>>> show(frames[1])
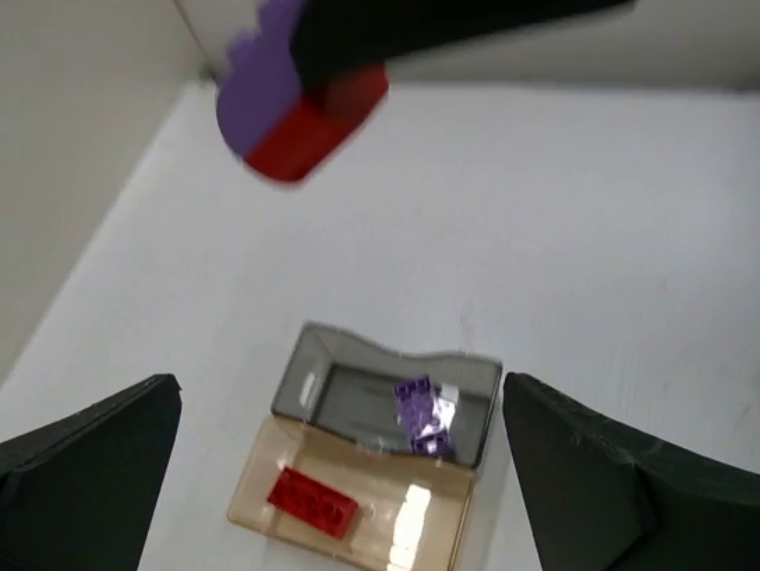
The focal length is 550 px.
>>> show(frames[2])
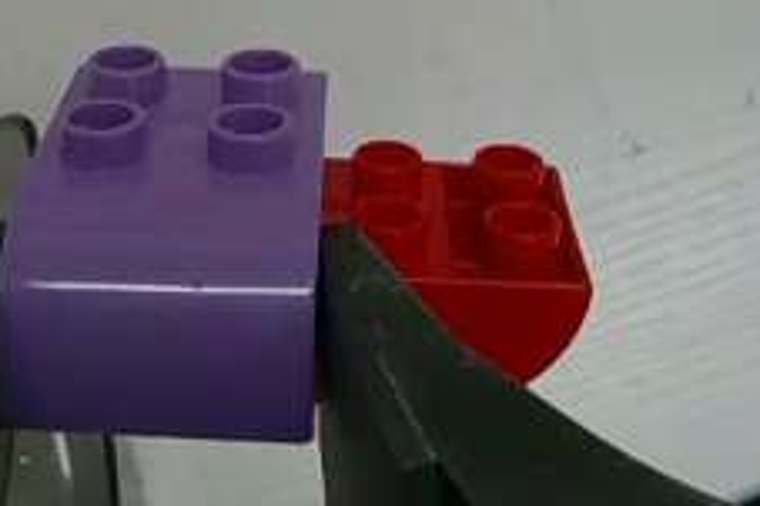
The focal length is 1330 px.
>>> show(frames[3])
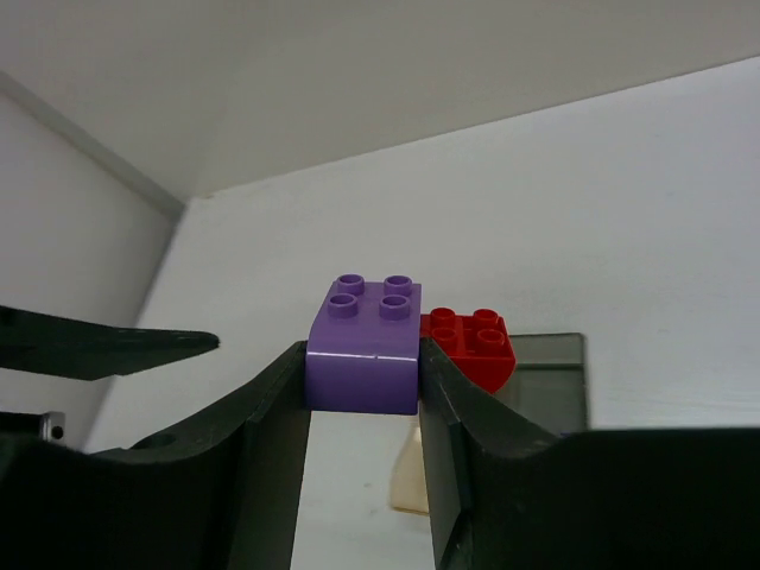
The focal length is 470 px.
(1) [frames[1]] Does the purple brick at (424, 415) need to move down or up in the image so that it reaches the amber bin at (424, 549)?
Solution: down
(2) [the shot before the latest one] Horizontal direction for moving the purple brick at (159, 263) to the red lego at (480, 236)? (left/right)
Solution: right
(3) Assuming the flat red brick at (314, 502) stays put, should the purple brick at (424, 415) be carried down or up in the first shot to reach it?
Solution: down
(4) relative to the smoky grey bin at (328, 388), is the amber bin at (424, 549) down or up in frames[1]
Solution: down
